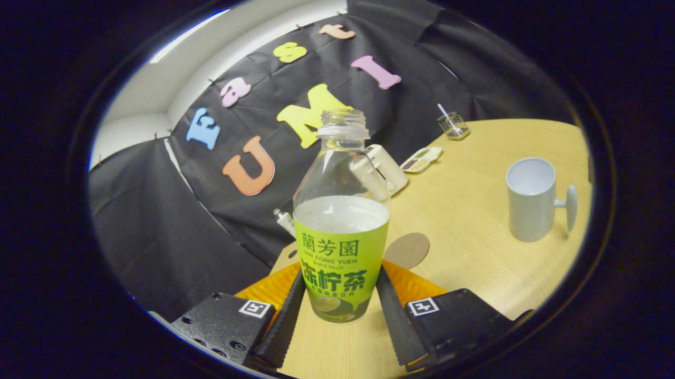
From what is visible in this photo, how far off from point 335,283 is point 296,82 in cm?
99.7

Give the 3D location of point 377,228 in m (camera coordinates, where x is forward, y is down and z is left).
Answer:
(0.093, 0.023, -0.020)

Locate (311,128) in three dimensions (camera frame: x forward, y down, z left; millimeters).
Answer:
(777, -366, 150)

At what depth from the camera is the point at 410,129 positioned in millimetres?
748

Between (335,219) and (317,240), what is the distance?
1.8 centimetres

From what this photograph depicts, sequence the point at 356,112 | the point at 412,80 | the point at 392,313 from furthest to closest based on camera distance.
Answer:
the point at 412,80
the point at 356,112
the point at 392,313

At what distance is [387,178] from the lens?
0.489m

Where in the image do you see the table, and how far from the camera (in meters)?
[475,210], 0.241 meters

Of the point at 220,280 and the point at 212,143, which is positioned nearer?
the point at 220,280

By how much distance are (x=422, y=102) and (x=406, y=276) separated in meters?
0.945

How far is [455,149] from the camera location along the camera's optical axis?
51.2 cm

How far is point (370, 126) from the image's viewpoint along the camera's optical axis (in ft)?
2.476

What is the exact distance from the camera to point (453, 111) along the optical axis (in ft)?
2.267

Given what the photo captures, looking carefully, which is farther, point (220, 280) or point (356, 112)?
point (220, 280)

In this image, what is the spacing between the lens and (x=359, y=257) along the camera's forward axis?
0.302ft

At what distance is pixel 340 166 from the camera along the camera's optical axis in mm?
95

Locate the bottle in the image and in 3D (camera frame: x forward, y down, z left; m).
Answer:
(341, 231), at (0.088, 0.023, 0.000)

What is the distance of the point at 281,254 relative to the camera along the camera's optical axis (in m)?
0.771

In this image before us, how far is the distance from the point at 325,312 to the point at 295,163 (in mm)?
786
